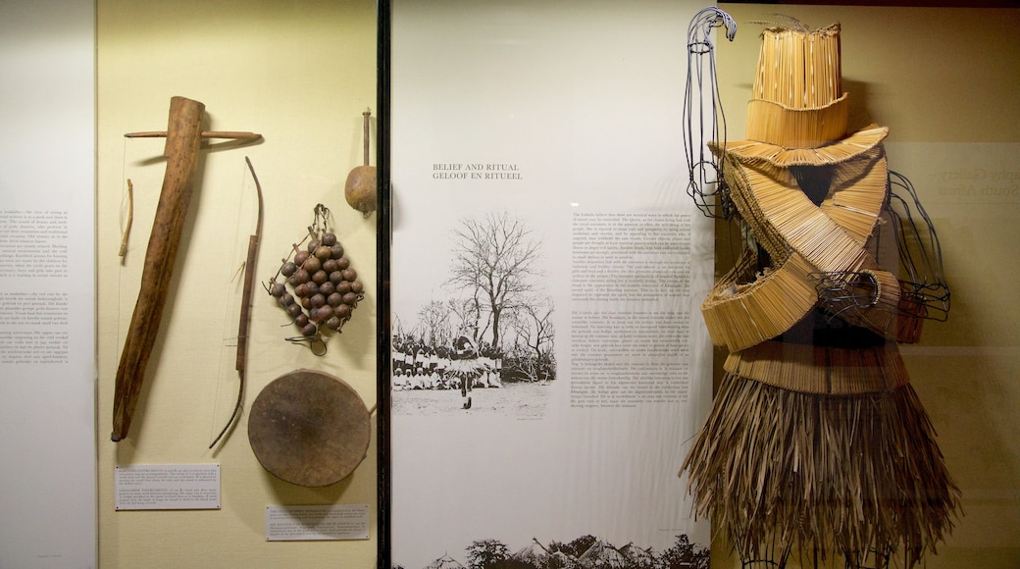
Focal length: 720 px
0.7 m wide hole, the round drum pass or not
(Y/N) Y.
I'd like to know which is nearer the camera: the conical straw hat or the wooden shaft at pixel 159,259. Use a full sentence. Of the conical straw hat and the wooden shaft at pixel 159,259, the one in front from the camera's view is the conical straw hat.
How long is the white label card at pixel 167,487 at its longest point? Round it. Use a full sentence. In real life, the white label card at pixel 167,487 is about 0.3 m long.
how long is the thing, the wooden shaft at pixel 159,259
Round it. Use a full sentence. Measured end to end, the wooden shaft at pixel 159,259 is approximately 0.9 m.
